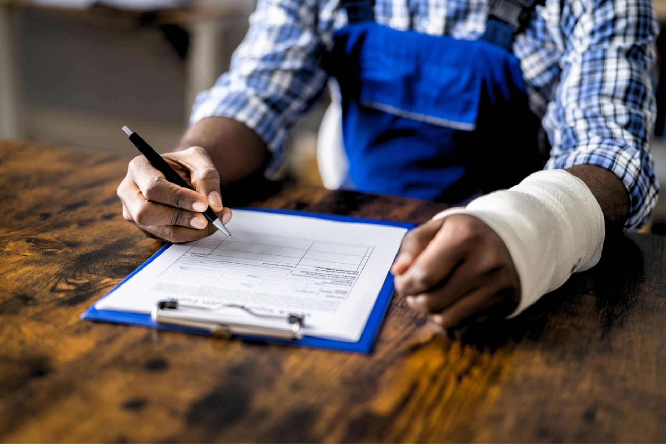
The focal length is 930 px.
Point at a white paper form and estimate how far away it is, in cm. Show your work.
Position in the image: (274, 273)
Endpoints: (95, 305), (391, 263)
Size in pixels = sqrt((391 - 95)**2 + (305 - 263)**2) = 299 px
Physical size ~ 23.6 cm
Distance from the camera = focal length * physical size / size in pixels = 930 * 23.6 / 299 = 73.4 cm
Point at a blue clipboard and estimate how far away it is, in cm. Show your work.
Position in the image: (304, 341)
Endpoints: (83, 314), (392, 290)
Size in pixels = sqrt((392 - 83)**2 + (314 - 290)**2) = 310 px
Physical size ~ 22.1 cm
Distance from the camera = focal length * physical size / size in pixels = 930 * 22.1 / 310 = 66.3 cm
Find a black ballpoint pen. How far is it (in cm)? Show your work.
Position in the image: (170, 174)
Endpoints: (124, 126), (230, 237)
Size in pixels = sqrt((230 - 124)**2 + (237 - 126)**2) = 153 px
Physical size ~ 13.3 cm
Distance from the camera = focal length * physical size / size in pixels = 930 * 13.3 / 153 = 80.8 cm
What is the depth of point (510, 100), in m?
1.09
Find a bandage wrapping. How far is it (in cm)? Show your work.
Position in the image: (543, 230)
Endpoints: (486, 195), (597, 262)
Size in pixels = sqrt((597 - 486)**2 + (262 - 195)**2) = 130 px
Physical size ~ 9.6 cm
Distance from the camera = focal length * physical size / size in pixels = 930 * 9.6 / 130 = 68.7 cm
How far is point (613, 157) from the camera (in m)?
0.87
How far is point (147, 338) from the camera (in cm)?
64.4
